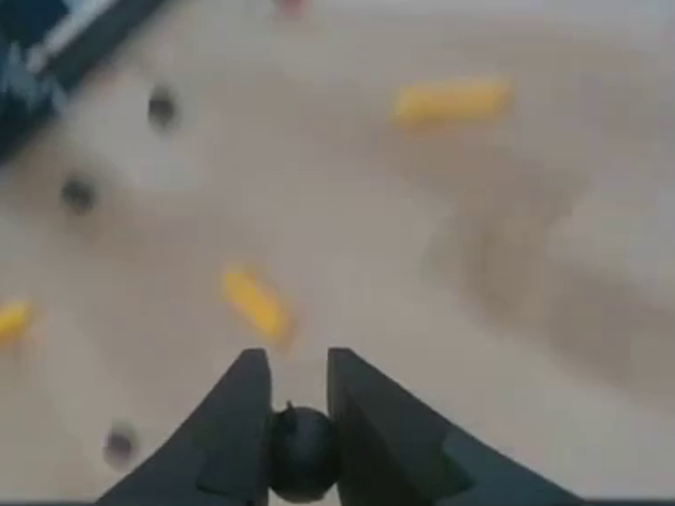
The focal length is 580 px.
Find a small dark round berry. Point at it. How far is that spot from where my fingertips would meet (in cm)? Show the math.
Where the fingertips would meet: pixel (309, 374), depth ≈ 10.9 cm
Small dark round berry: pixel (299, 451), depth ≈ 8.9 cm
Forward = object depth - fingertip depth = 8.9 - 10.9 = -2.0 cm
Right of the fingertips ≈ -0.3 cm
Down from the fingertips ≈ 0.8 cm
Distance = sqrt(forward^2 + right^2 + down^2) = sqrt((-2.0)^2 + (-0.3)^2 + 0.8^2) = 2.2 cm
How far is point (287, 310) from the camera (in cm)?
33.0
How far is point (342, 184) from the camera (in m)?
0.370
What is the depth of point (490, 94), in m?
0.354
